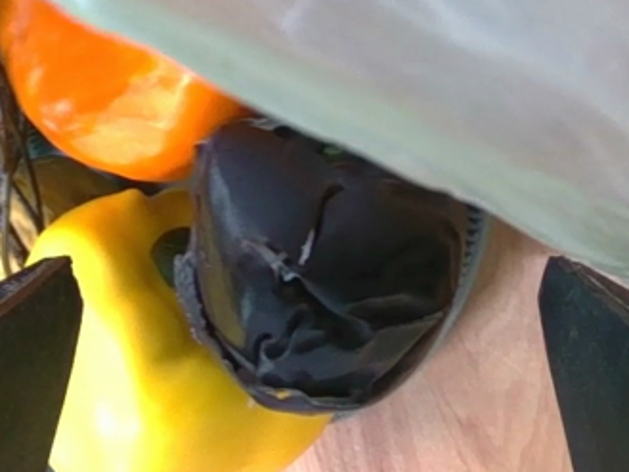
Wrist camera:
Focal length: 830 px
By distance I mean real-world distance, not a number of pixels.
Q: Between the spot at column 230, row 337 and the spot at column 509, row 260, what's the distance?
A: 3.1 inches.
Q: distance from the spot at column 459, row 392 to the spot at column 341, row 230?
A: 3.9 inches.
Q: What is the Euclidean distance between the spot at column 524, row 348 and the spot at column 358, row 190?
A: 3.4 inches.
